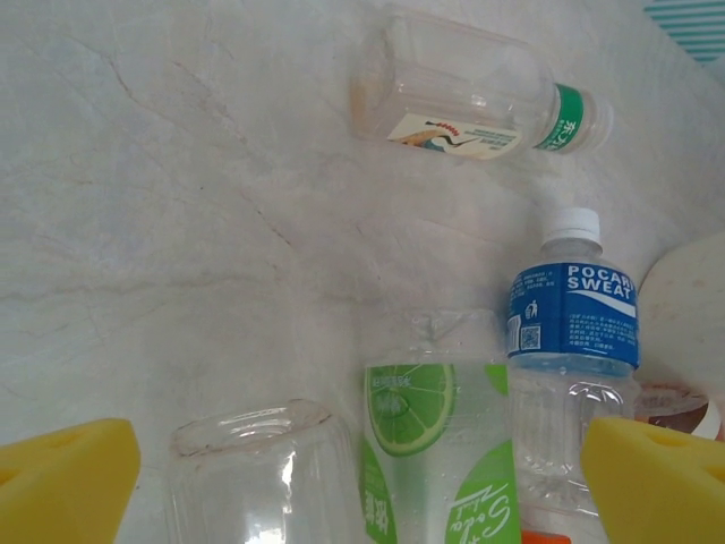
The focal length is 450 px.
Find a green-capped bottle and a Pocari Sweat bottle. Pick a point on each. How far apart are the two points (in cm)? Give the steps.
Green-capped bottle: at (476, 102), depth ~ 23.1 cm
Pocari Sweat bottle: at (572, 341), depth ~ 21.0 cm
Offset in the image plane ~ 12.8 cm
Depth offset = 23.1 - 21.0 = 2.1 cm
Total distance = sqrt(offset in the image plane**2 + depth offset**2) = sqrt(12.8**2 + 2.1**2) = 13.0 cm
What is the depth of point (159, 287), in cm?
19.9
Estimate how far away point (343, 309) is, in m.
0.230
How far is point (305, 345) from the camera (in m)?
0.218
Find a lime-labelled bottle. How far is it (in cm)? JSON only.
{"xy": [436, 452], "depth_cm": 17.1}
